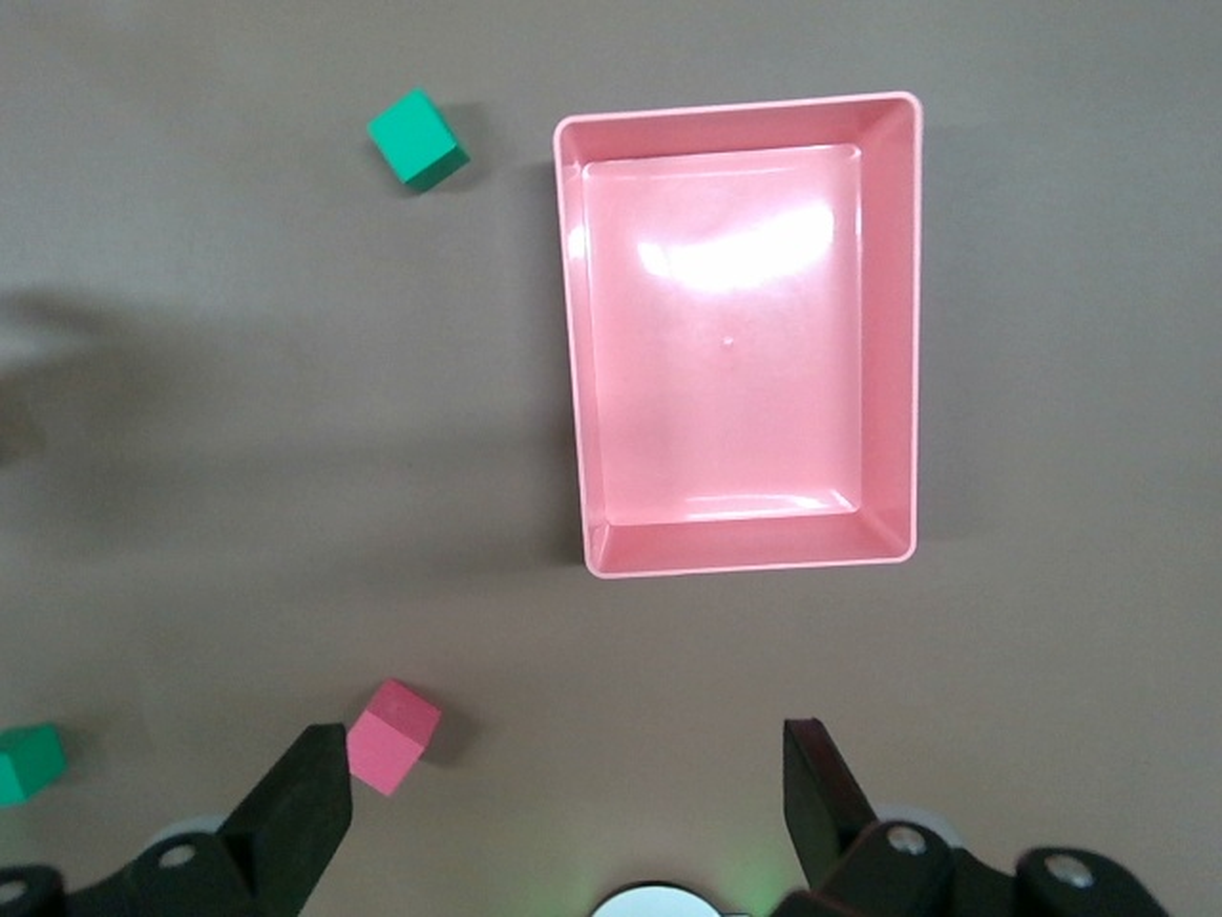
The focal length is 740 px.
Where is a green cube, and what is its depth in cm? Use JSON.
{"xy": [409, 132], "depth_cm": 53.5}
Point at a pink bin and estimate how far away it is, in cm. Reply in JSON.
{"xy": [739, 239], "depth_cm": 58.8}
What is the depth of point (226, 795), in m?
0.711
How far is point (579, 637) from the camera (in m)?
0.664
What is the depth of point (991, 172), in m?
0.572
